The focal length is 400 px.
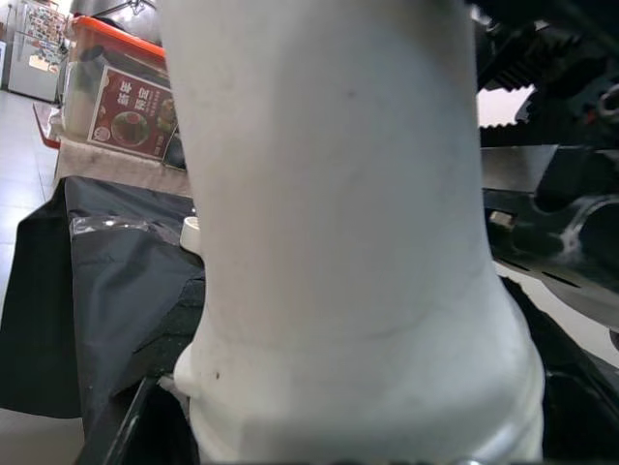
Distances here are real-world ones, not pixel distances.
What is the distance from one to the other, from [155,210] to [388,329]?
1.955ft

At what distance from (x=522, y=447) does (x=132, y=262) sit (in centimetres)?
42.2

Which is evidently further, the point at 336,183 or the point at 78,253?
the point at 78,253

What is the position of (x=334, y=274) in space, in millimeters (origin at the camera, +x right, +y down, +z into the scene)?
(3, 7, 60)

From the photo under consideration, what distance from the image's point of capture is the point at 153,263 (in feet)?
1.42

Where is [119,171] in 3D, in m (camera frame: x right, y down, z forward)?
(-0.457, -0.141, 0.932)

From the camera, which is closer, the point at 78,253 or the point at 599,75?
the point at 599,75

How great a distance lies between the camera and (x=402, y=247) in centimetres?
6.0

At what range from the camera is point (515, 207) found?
76mm

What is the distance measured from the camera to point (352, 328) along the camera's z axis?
0.06 metres

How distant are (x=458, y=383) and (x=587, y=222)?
35 mm

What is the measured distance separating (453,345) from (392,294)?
0.01 meters

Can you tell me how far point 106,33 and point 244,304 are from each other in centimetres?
100.0

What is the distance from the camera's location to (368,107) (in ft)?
0.18

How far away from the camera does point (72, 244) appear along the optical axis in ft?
1.36

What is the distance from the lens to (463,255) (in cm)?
6.3

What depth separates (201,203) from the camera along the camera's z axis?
0.224 ft

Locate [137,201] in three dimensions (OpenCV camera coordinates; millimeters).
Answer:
(-273, -46, 615)

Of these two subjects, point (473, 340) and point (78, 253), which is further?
point (78, 253)

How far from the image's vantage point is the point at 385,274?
61 millimetres
